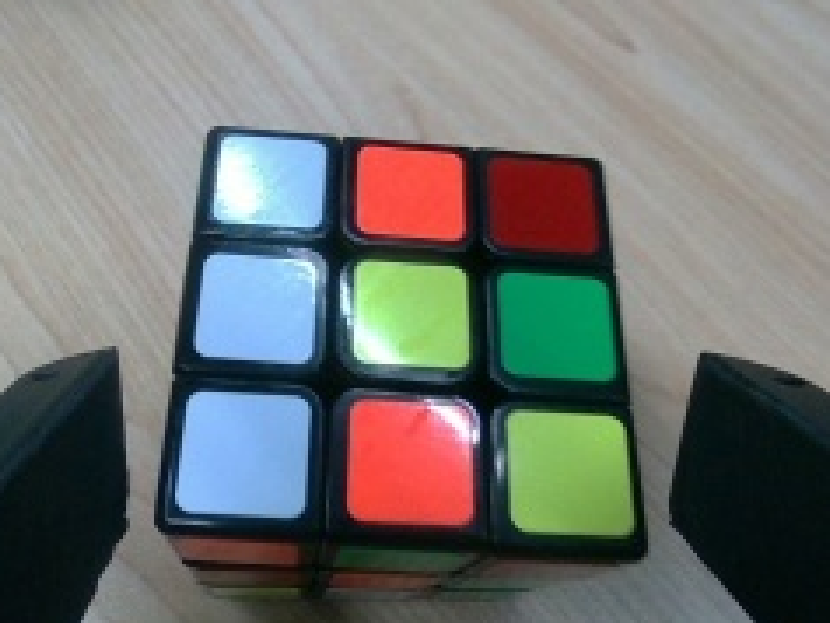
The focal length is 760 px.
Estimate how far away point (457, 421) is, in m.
0.090
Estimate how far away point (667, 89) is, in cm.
18.7
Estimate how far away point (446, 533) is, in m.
0.085
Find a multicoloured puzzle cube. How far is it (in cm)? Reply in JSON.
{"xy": [400, 456], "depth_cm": 8.7}
